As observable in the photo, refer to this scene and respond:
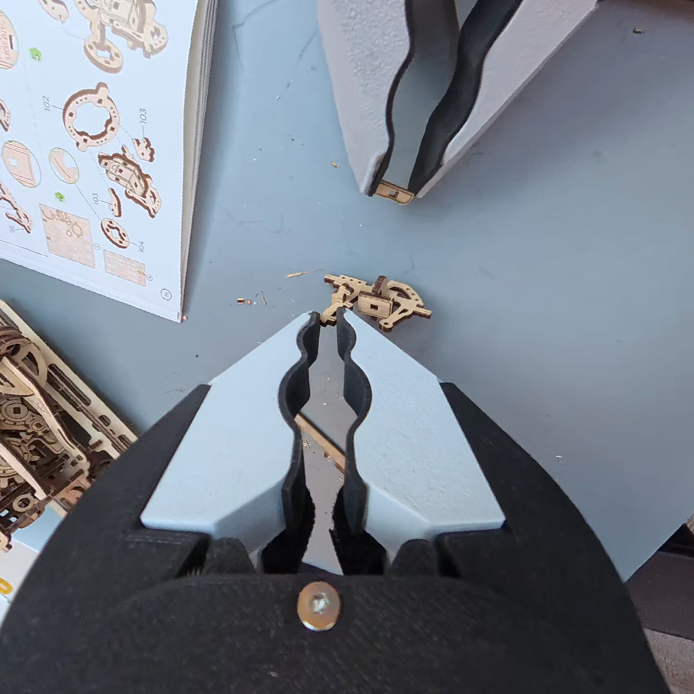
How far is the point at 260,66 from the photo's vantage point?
14.7 cm

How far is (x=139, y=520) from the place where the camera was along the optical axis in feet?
0.207

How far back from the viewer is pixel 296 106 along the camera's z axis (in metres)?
0.150

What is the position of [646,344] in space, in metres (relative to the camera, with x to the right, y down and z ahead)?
(0.128, -0.001, 0.166)

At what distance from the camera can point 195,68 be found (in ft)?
0.462

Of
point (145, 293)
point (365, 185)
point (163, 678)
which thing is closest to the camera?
point (163, 678)

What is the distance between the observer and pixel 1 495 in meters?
0.180

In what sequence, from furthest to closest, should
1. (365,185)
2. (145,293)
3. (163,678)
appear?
(145,293) → (365,185) → (163,678)

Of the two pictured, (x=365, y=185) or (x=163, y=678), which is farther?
(x=365, y=185)

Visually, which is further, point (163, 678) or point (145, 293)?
point (145, 293)

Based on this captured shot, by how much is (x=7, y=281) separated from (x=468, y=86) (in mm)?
254

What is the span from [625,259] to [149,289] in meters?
0.218

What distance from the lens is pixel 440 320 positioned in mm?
176

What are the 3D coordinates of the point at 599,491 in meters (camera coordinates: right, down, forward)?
(0.129, 0.074, 0.197)

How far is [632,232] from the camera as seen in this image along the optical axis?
150mm

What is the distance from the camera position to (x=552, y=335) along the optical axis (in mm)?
170

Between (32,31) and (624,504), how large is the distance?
340 mm

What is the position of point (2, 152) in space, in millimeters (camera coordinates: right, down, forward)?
(-163, -92, 167)

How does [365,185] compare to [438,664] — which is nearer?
[438,664]

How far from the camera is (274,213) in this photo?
16.8cm

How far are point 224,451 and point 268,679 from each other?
4.0cm

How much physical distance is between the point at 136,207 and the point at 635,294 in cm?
22.1

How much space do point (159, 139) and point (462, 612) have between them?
0.182 metres
